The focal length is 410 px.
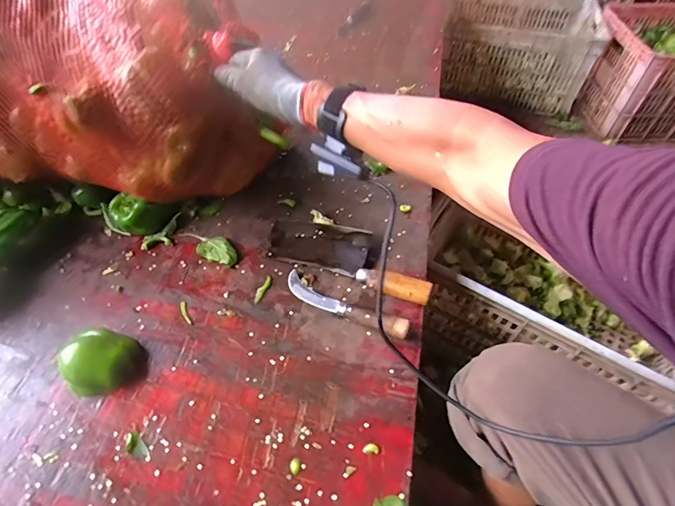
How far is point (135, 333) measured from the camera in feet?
1.73

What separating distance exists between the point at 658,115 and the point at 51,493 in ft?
5.19

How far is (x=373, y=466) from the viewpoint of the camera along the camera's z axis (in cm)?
43.5

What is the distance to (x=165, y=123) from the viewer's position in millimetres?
479

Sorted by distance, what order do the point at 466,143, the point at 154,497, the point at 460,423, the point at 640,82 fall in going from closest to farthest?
1. the point at 466,143
2. the point at 154,497
3. the point at 460,423
4. the point at 640,82

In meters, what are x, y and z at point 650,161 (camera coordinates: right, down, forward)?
(0.164, -0.048, 0.217)

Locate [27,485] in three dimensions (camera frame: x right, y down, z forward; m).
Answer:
(-0.317, 0.238, 0.423)

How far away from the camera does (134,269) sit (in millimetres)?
588

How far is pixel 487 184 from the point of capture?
0.32 metres

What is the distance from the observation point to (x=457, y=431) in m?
0.47

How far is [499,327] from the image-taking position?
2.264 feet

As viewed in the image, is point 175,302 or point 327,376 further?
point 175,302

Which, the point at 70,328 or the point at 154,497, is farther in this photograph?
the point at 70,328

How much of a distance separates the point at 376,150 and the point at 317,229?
0.737 feet

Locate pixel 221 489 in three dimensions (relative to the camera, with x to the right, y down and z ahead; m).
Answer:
(-0.118, 0.241, 0.421)

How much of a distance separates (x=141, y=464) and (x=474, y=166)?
445 millimetres

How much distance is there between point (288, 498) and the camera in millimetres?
418

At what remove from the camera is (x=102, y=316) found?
0.54m

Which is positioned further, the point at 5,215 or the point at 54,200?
the point at 54,200

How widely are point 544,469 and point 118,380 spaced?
46.0 centimetres

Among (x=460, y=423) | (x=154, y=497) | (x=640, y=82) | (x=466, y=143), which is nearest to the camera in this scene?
(x=466, y=143)

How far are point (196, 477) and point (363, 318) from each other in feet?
0.83

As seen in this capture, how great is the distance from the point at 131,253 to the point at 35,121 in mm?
208
